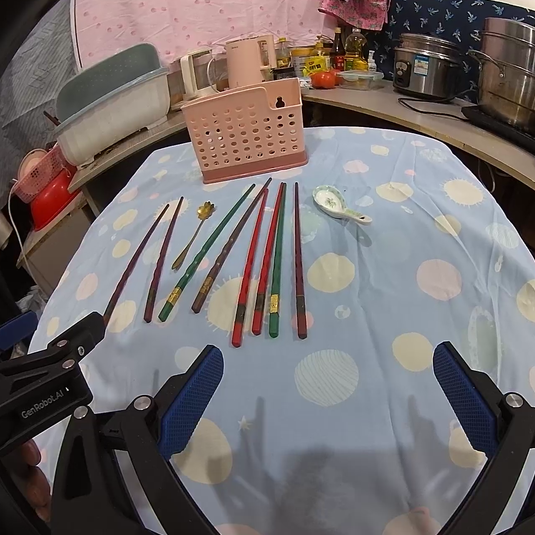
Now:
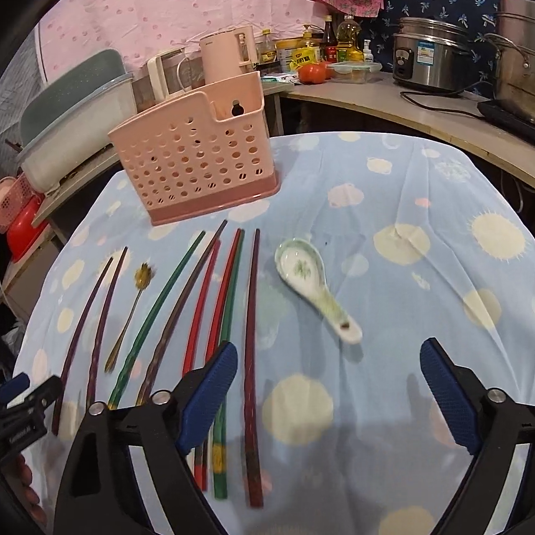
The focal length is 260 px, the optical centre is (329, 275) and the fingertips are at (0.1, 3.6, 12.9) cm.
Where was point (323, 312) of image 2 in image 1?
[347, 217]
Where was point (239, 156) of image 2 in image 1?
[283, 135]
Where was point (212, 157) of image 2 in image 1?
[264, 134]
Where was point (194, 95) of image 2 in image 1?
[258, 89]
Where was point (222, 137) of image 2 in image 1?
[273, 120]
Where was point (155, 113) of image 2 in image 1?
[225, 97]
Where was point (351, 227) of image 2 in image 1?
[361, 183]
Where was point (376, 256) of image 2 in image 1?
[377, 197]
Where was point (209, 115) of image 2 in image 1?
[266, 103]
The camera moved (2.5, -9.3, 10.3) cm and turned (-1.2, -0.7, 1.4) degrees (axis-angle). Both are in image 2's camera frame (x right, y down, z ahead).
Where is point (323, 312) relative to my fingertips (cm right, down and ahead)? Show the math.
Same point in image 1: (347, 217)
Lens distortion: small
Without the rotation = (347, 217) rotated by (1.2, 0.7, -1.4) degrees = (349, 211)
Disparity in y = 211 - 312 = -101 px
Pixels from centre = 211 - 275 = -64 px
Depth = (focal length × move down - pixels from centre × move ahead) / disparity = (260 × (-9.3) - (-64) × 10.3) / (-101) = (-2418 - (-659.2)) / (-101) = -1758.8 / (-101) = 17.4 cm
Right of the camera = (x - centre x) × depth / focal length = (323 - 329) × 17.4 / 260 = -0.4 cm
Down from the camera = (y - centre y) × depth / focal length = (312 - 275) × 17.4 / 260 = 2.5 cm
Offset = (right, down, depth) - fingertips = (-0.4, 2.5, 17.4) - (0.1, 3.6, 12.9) = (-0.5, -1.1, 4.5) cm
Between the fingers? no
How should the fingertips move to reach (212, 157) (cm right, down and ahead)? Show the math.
Same point in image 1: (264, 134)
Lens distortion: too large to triangulate
Depth by eye ≈ 23.8 cm
Right of the camera ≈ -12.6 cm
Down from the camera ≈ -12.7 cm
Offset = (right, down, depth) - fingertips = (-12.6, -12.7, 23.8) - (0.1, 3.6, 12.9) = (-12.7, -16.3, 10.9) cm
Between the fingers? no
